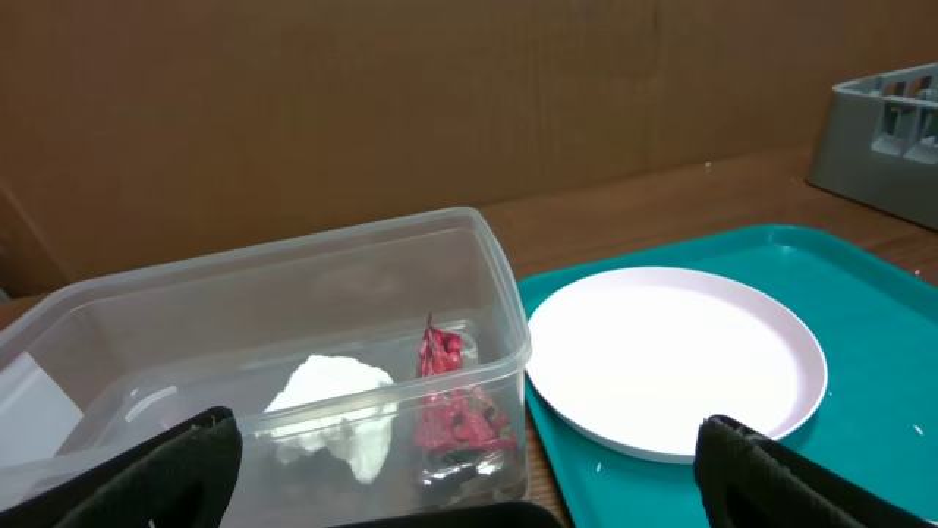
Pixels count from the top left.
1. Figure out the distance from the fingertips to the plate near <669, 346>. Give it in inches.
11.1 inches
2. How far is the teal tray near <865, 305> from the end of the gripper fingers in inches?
15.3 inches
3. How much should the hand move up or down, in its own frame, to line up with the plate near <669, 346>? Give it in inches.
5.0 inches down
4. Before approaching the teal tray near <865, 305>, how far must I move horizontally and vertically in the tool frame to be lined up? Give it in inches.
11.6 inches right; 4.3 inches down
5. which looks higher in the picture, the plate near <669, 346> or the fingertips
the plate near <669, 346>
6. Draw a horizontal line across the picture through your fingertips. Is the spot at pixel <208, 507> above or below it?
below
